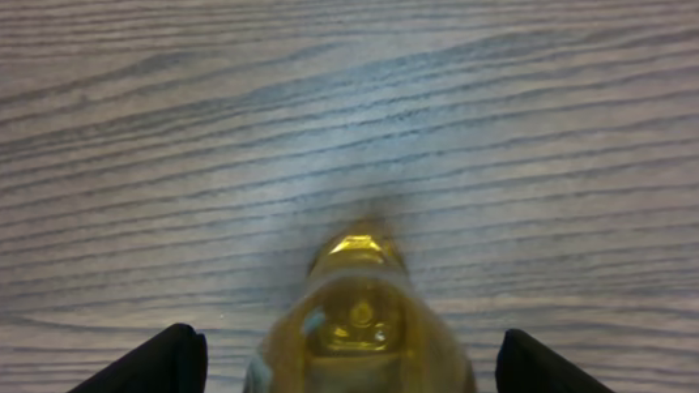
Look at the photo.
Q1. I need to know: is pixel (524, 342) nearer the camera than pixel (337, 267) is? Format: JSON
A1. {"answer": true}

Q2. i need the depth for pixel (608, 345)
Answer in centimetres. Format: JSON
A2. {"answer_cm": 19.1}

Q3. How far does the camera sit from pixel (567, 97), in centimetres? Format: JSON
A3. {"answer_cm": 19.3}

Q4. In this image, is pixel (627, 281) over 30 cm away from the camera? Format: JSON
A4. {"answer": false}

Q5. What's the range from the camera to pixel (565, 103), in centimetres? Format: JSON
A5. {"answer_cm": 19.3}

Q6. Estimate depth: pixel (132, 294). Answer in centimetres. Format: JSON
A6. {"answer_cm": 19.7}

